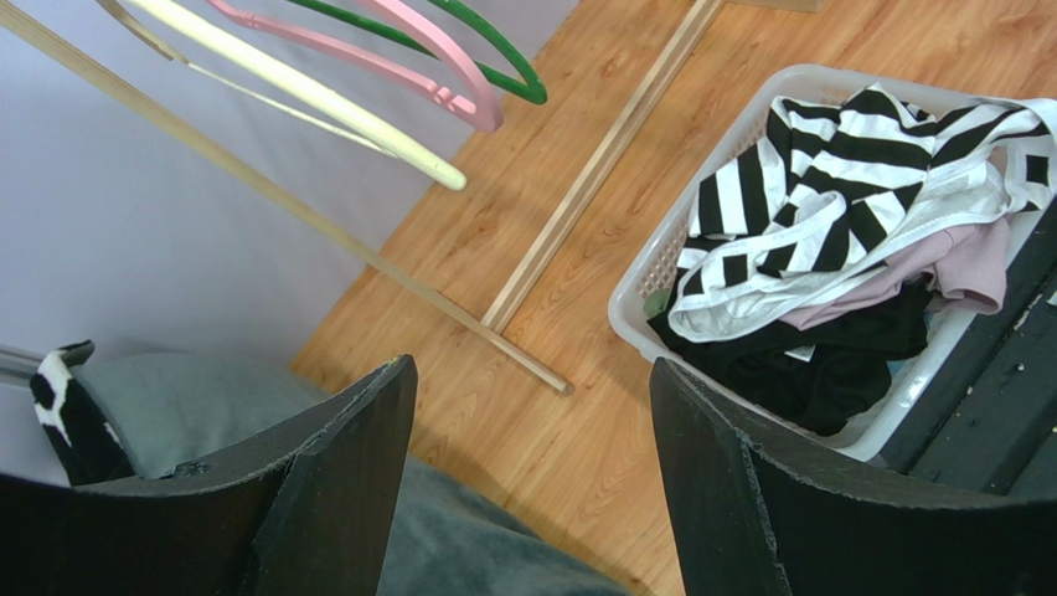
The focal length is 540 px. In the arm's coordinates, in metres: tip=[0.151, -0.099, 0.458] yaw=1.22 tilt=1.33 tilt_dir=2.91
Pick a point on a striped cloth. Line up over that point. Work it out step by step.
Striped cloth: at (864, 174)
Spot straight below the gripper: (736, 497)
Gap right in the image ≈ 0.148 m
Gap up in the image ≈ 0.228 m
Image right, in the arm's axes = (cos(yaw), sin(yaw)) = (cos(1.22), sin(1.22)) = (0.344, 0.939)
Image up, in the arm's axes = (-sin(yaw), cos(yaw)) = (-0.939, 0.344)
Move = gap right × image right + gap up × image up = 0.148 × (0.344, 0.939) + 0.228 × (-0.939, 0.344) = (-0.163, 0.217) m
Target = tip + move = (0.151, -0.099) + (-0.163, 0.217) = (-0.012, 0.118) m
Distance to move = √((-0.163)² + 0.217²) = 0.271 m
Lined up before moving (within 0.02 m)? 0.271 ≥ 0.02, so no
